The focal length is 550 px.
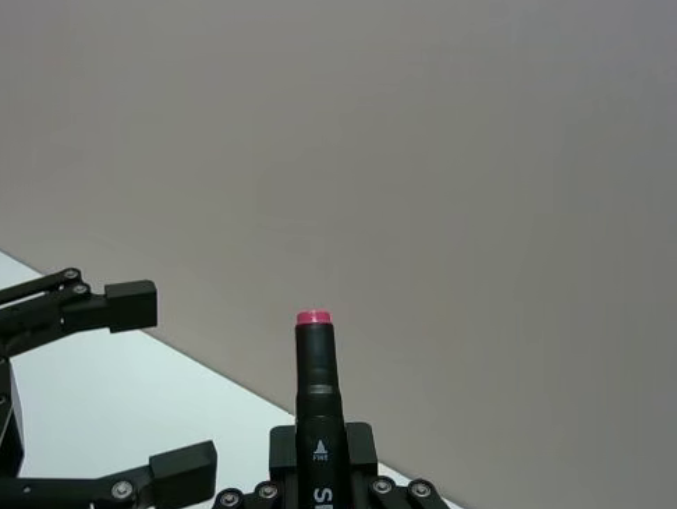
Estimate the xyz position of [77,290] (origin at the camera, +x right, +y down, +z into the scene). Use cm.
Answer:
(-9.4, 1.3, 19.3)

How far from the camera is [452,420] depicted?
0.367 metres

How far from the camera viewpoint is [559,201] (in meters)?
0.300

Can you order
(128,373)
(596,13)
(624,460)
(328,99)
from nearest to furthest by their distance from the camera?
(596,13)
(624,460)
(328,99)
(128,373)

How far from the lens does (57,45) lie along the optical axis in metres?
0.514

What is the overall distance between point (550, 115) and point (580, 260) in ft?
0.256

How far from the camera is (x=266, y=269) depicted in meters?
0.427

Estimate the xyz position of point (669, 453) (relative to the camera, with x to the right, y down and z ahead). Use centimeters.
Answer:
(17.8, 10.7, 29.8)

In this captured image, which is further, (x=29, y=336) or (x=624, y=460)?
(x=624, y=460)

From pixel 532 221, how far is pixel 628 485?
0.161 meters

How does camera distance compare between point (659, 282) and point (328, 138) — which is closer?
point (659, 282)

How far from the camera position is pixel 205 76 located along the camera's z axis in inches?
16.53

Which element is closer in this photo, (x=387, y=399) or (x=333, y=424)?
(x=333, y=424)

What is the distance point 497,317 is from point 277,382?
196mm

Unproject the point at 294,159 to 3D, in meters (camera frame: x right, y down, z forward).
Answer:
(-0.031, -0.066, 0.389)

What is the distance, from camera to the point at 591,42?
0.904ft

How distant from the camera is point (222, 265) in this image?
454 millimetres

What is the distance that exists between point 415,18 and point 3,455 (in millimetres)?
293

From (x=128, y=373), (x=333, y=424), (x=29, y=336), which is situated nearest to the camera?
(x=333, y=424)

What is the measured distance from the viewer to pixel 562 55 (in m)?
0.283

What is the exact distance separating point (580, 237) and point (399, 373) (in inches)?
5.92

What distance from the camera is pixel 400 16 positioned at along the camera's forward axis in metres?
0.324

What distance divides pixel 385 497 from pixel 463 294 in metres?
0.220
